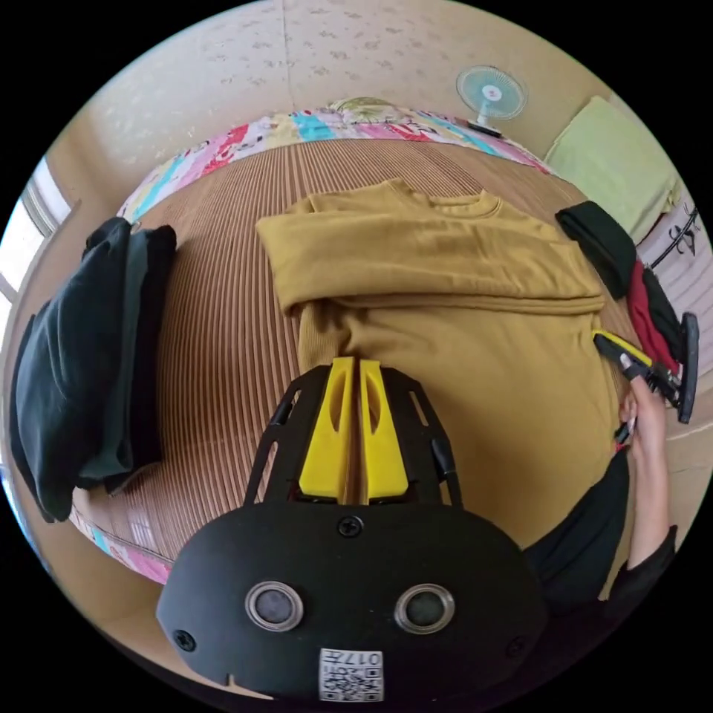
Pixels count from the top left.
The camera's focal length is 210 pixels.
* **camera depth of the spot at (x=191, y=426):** 15.8 cm
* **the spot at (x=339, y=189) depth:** 28.1 cm
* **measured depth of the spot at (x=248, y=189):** 29.1 cm
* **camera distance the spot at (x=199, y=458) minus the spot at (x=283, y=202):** -11.9 cm
